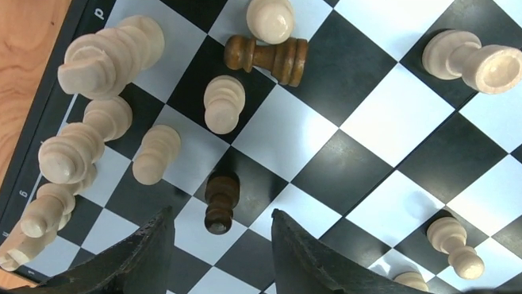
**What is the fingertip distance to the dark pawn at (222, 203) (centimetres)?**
1.2 cm

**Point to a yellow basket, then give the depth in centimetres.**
not in view

